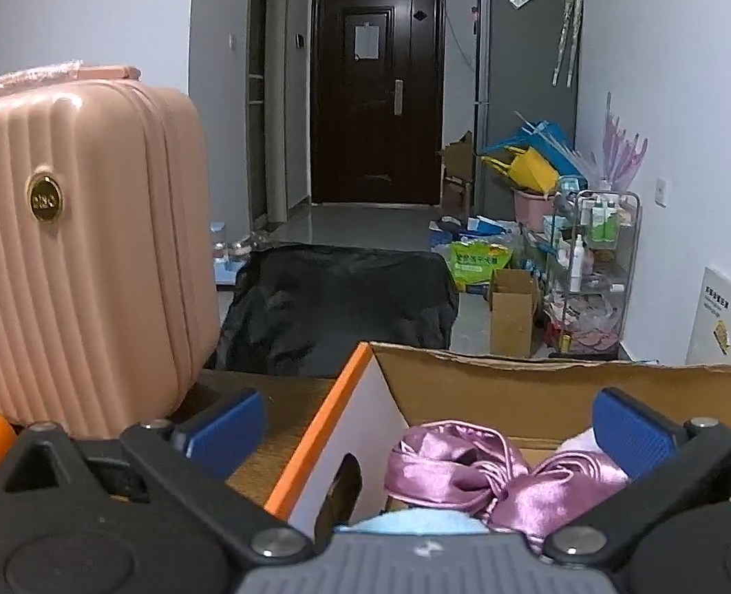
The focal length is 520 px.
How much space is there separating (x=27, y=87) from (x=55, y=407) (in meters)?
0.219

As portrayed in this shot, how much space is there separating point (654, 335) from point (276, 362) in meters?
1.203

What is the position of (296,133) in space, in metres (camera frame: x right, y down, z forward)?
(-0.597, -1.348, 4.118)

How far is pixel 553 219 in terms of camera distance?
2.027 metres

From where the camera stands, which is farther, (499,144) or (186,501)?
(499,144)

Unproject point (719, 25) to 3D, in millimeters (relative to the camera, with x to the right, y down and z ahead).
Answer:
(916, -716, 978)

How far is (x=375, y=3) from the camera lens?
3.976 metres

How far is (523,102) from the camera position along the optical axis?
2540 mm

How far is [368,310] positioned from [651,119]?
1238mm

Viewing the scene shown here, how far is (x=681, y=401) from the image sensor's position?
284mm

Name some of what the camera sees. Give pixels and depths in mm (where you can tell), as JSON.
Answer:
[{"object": "light blue cloth", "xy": [414, 523]}, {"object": "pink hard-shell case", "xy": [42, 248], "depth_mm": 253}, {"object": "purple satin pouch", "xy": [489, 475], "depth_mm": 219}, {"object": "orange cardboard box", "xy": [324, 440], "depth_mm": 239}]

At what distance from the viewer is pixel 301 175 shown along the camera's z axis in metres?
4.474

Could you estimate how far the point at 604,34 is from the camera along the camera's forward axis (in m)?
1.948

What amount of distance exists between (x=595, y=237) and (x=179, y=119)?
5.252ft

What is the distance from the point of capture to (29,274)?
0.261 m

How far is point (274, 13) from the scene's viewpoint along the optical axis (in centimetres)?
347.2

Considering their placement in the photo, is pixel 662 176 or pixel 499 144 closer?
pixel 662 176

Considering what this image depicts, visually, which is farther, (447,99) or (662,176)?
(447,99)
